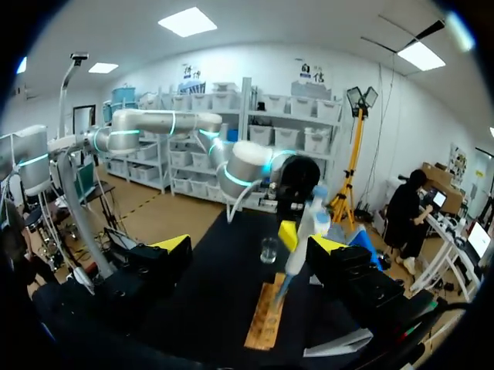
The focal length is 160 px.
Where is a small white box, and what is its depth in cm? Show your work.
Position in the image: (261, 134)
Edges: (250, 134), (271, 136)
Apparent span = sqrt((271 - 250)**2 + (136 - 134)**2) = 21 px
Real span ~ 25.3 cm
Distance = focal length * real span / apparent span = 160 * 25.3 / 21 = 192.8 cm
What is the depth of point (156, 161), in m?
2.524
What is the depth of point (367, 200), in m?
2.218
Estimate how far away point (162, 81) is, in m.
2.444
